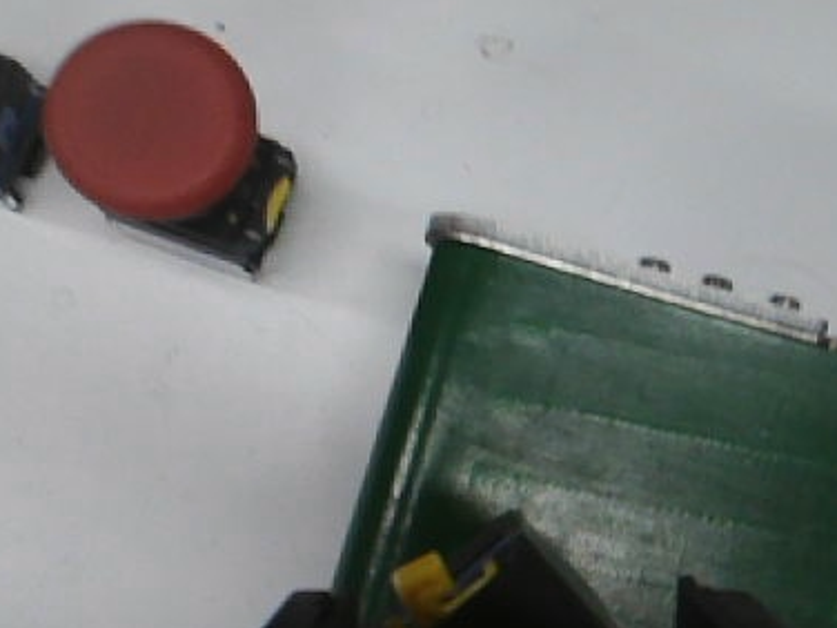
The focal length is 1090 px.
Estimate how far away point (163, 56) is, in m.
0.21
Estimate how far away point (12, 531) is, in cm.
26.6
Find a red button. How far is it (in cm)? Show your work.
Location: (150, 108)
Endpoints: (45, 121), (254, 121)
Apparent size = 254 − 45 = 209 px
Real size ≈ 3.8 cm
Distance = focal length × real size ÷ apparent size = 1090 × 3.8 ÷ 209 = 19.8 cm
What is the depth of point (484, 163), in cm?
28.5
